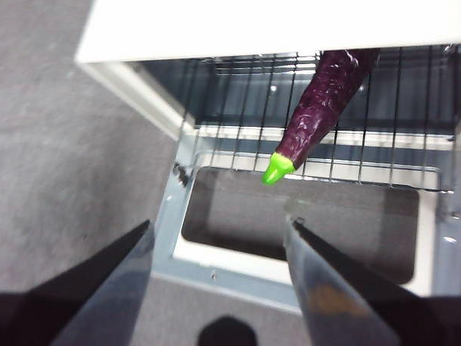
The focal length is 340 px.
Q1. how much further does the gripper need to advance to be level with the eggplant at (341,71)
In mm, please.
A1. 156

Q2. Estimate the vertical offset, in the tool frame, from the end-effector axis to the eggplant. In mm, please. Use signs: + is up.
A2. 41

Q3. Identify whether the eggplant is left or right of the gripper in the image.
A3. right

